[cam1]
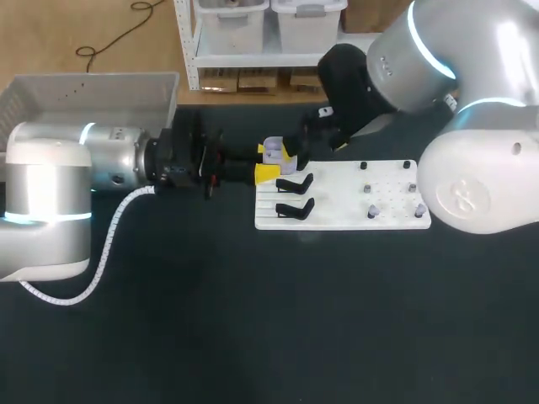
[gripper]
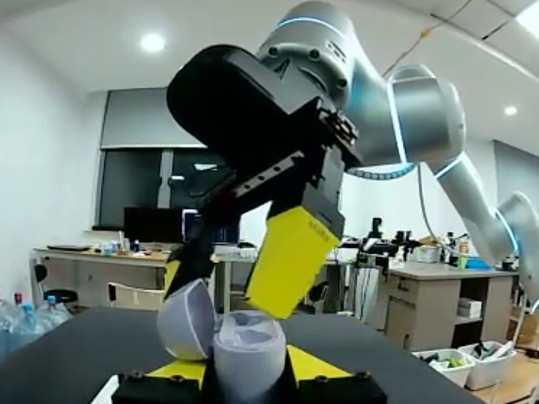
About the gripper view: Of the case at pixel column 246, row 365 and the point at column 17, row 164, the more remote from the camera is the point at column 17, row 164.
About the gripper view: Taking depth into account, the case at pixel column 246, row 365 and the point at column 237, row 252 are 2.5 meters apart.
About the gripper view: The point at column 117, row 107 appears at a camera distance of 3.0 meters.
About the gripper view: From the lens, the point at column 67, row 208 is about 2.7 meters away.
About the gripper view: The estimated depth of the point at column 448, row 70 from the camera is 2.2 meters.
